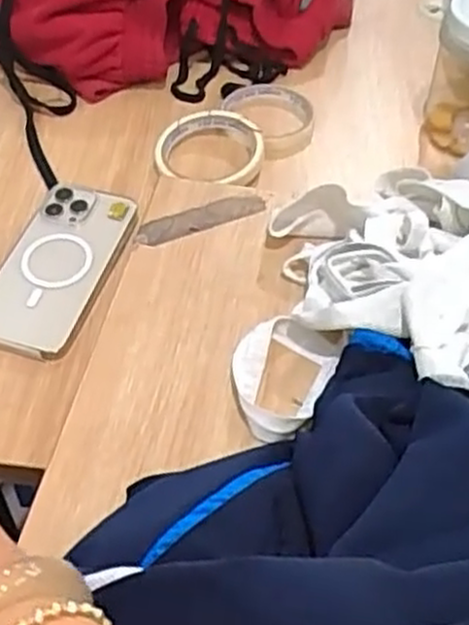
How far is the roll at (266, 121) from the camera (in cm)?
72.2
